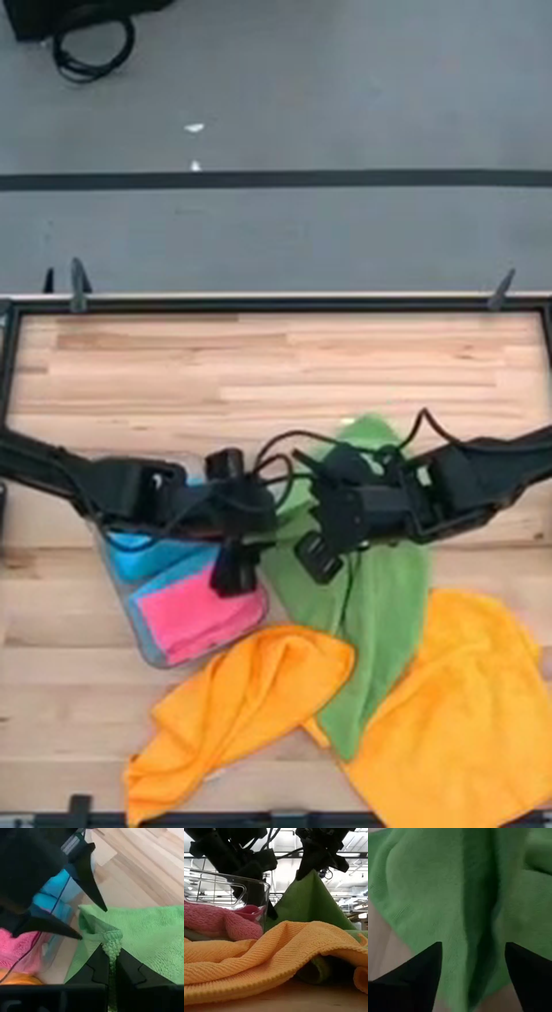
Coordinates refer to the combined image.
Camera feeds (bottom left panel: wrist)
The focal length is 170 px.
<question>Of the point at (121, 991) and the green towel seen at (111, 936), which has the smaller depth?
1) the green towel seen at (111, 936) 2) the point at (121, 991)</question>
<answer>2)</answer>
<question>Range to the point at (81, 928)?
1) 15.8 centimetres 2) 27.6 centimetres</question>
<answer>2)</answer>
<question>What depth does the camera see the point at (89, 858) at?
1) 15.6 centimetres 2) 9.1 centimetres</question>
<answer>1)</answer>
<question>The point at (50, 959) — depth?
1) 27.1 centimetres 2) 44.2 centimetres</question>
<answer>1)</answer>
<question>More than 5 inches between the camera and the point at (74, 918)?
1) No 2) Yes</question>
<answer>2)</answer>
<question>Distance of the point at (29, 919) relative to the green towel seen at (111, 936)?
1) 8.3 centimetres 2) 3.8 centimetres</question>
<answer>1)</answer>
